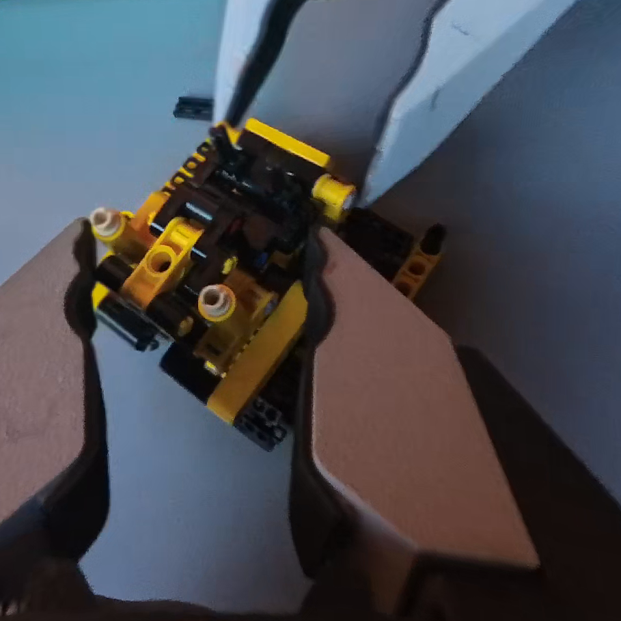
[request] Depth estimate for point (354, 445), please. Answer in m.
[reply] 0.079 metres
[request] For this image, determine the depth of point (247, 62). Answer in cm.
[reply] 13.7 centimetres
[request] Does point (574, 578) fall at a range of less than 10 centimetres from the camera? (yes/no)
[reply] yes
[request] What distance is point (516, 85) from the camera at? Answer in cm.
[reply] 19.4 centimetres
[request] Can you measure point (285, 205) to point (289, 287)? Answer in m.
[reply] 0.020 metres
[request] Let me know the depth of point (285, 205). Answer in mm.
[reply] 132 millimetres
